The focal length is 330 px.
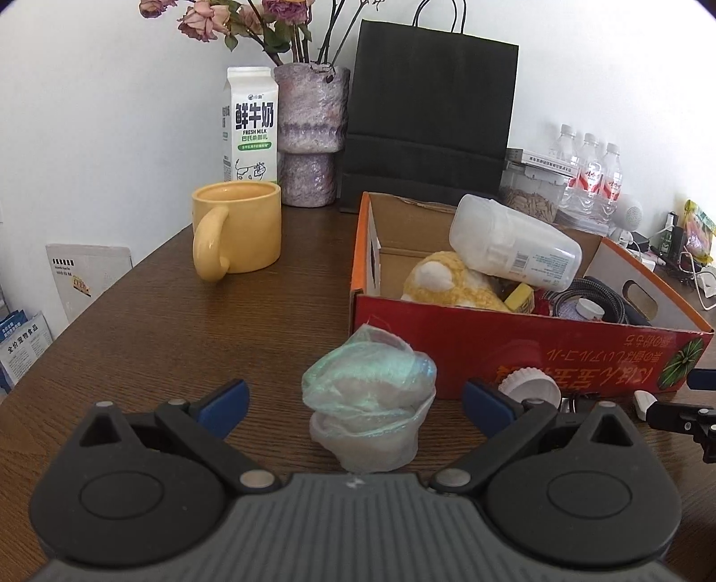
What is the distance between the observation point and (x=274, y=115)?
1.402 ft

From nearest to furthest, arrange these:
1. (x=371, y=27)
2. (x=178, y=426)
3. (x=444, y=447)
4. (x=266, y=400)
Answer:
(x=178, y=426) → (x=444, y=447) → (x=266, y=400) → (x=371, y=27)

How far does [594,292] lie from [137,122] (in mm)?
871

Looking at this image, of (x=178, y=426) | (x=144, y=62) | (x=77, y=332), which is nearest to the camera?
(x=178, y=426)

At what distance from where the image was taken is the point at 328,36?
0.375 metres

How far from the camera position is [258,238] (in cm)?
31.3

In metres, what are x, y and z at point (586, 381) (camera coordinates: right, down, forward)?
(0.160, 0.057, 0.187)

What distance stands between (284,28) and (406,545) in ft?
1.814

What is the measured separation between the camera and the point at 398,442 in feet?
0.420

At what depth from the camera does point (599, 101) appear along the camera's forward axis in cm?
46.1

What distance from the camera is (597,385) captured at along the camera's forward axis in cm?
19.0

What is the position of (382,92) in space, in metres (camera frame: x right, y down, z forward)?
(0.040, -0.313, 0.435)

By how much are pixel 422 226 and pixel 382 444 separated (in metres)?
0.288

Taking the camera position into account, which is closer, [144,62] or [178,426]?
[178,426]

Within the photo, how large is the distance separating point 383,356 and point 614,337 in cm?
15.4

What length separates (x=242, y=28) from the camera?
350 millimetres

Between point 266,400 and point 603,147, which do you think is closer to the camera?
point 266,400

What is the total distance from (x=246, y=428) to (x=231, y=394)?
6.7 cm

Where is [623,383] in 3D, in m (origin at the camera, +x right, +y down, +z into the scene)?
(0.206, 0.065, 0.190)

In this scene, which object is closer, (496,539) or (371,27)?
(496,539)

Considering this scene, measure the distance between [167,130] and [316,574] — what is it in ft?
2.545

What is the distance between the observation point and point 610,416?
7.3cm

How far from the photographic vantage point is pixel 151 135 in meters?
0.571
